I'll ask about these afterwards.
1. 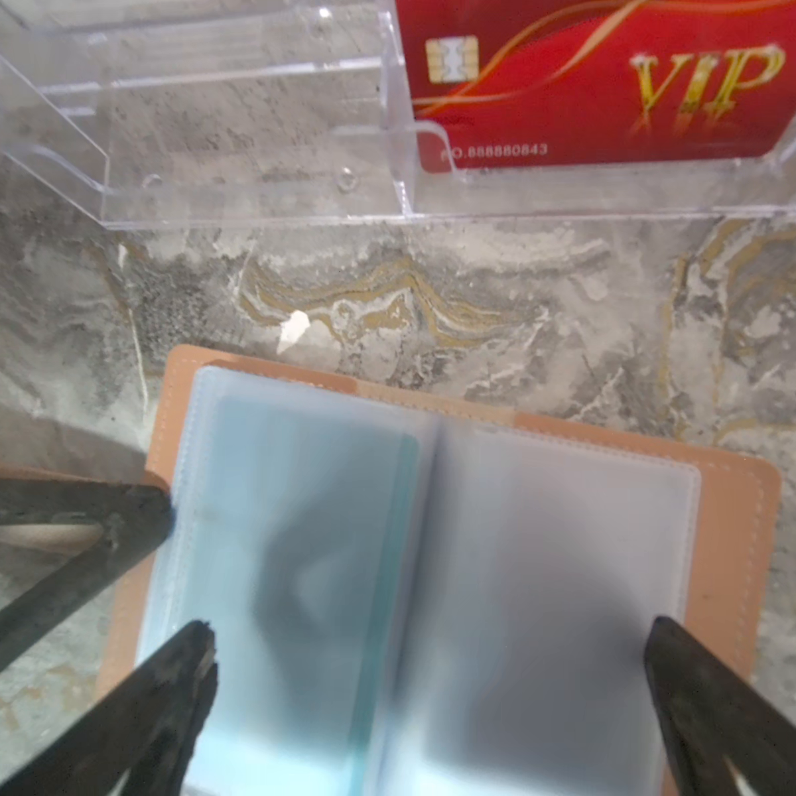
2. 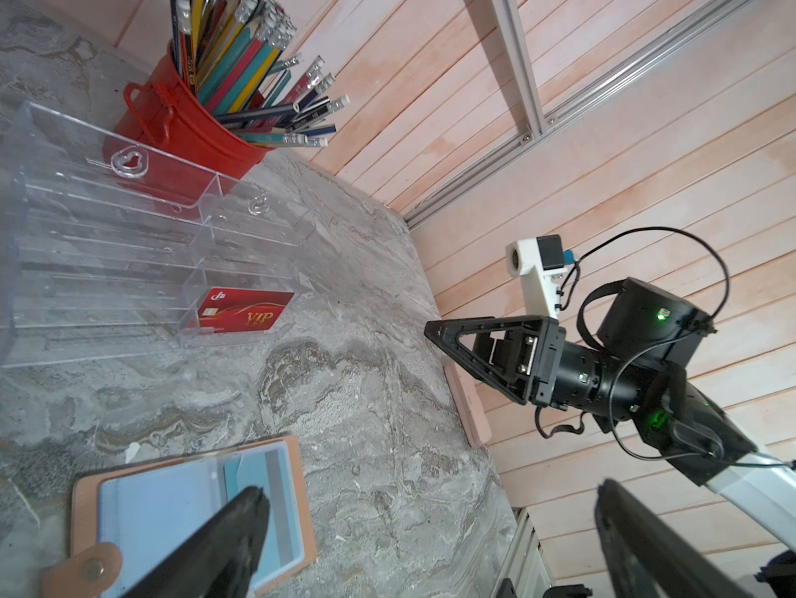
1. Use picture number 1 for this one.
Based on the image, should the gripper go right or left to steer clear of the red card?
left
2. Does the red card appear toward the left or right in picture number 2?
left
